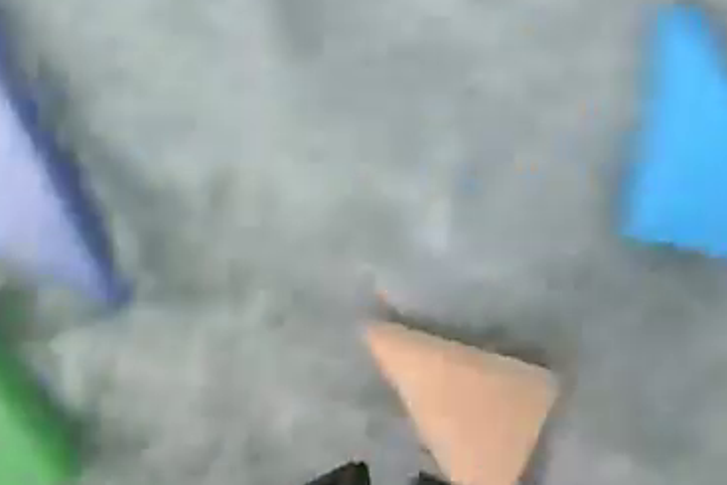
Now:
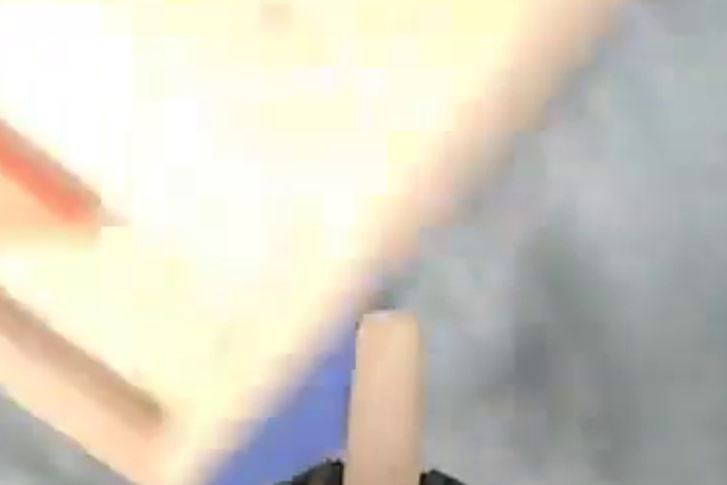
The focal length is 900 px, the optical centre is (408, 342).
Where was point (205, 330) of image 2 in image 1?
out of view
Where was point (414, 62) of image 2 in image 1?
out of view
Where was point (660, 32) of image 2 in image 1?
out of view
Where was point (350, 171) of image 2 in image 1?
out of view
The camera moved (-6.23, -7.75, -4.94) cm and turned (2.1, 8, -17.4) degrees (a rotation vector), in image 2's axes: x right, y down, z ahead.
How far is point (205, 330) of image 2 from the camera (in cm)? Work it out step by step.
Match in image 1: out of view, so can't triangulate
Estimated depth ≈ 16.5 cm
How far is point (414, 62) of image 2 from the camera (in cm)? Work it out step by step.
Match in image 1: out of view, so can't triangulate
Estimated depth ≈ 14.5 cm
